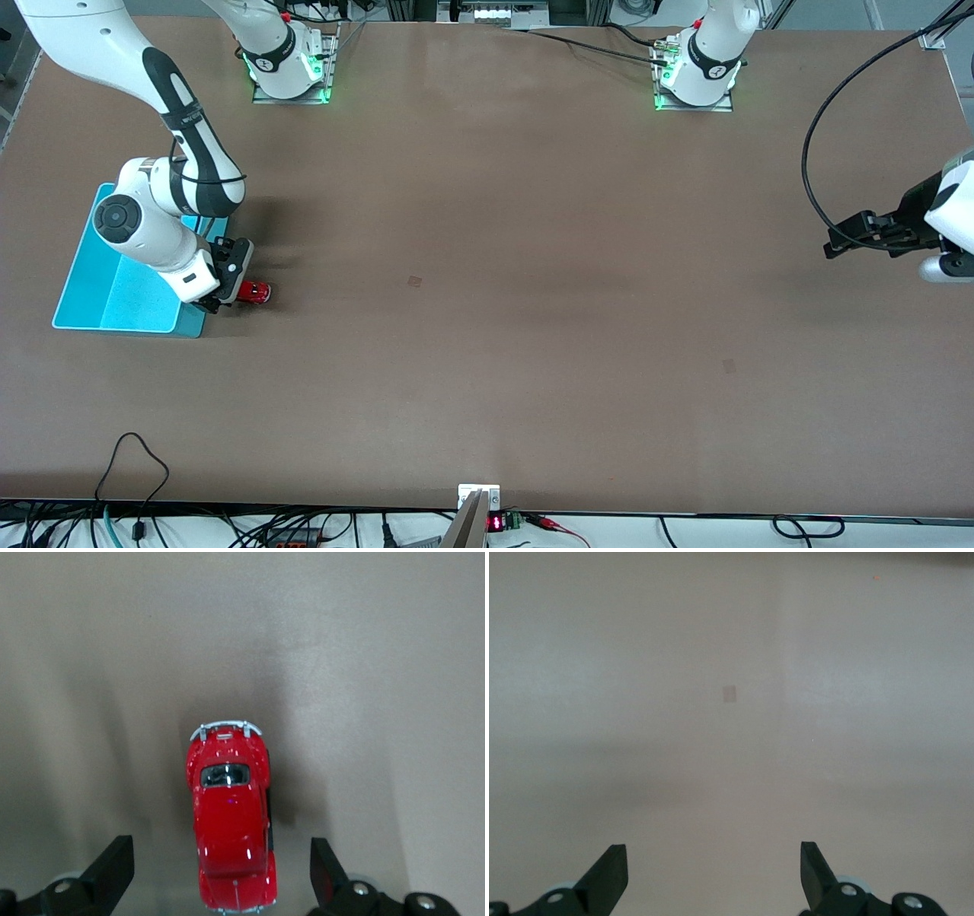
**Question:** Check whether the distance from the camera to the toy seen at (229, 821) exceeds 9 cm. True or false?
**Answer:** True

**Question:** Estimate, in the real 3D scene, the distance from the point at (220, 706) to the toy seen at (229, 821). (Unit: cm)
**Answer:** 7.1

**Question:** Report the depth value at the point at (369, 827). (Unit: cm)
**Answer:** 18.6

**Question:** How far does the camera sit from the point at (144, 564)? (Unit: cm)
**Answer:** 16.5

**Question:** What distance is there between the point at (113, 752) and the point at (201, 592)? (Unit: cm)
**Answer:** 10.6

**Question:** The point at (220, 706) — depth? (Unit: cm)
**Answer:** 17.6

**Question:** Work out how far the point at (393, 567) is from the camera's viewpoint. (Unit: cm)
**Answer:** 16.4

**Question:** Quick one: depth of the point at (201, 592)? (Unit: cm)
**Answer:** 16.7

